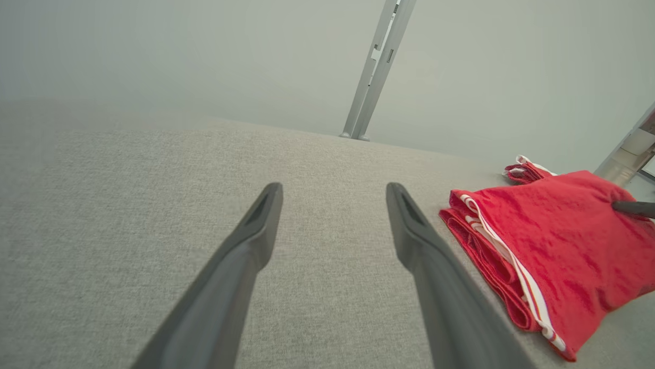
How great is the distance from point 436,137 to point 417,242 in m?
0.879

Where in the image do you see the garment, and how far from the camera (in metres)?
(550, 249), 0.266 metres

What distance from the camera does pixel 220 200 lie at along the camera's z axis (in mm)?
244

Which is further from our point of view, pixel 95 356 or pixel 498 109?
pixel 498 109

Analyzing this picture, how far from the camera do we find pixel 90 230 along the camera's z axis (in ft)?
0.612

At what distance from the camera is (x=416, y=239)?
0.079 meters

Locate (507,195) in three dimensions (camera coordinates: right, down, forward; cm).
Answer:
(21.2, 1.3, 29.9)

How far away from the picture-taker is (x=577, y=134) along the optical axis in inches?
37.29

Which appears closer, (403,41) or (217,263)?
(217,263)

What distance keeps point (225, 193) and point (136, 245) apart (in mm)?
85

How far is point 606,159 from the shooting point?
1.019 m

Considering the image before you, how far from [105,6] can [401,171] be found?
0.677 metres

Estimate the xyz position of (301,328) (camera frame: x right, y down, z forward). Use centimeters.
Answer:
(-1.7, 9.7, 17.6)

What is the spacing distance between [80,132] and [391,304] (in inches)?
14.50

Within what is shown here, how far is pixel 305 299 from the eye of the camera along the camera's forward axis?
0.191m

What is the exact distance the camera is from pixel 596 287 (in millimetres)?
245

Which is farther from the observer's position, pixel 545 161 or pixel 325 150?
pixel 545 161

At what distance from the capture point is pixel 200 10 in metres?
0.537
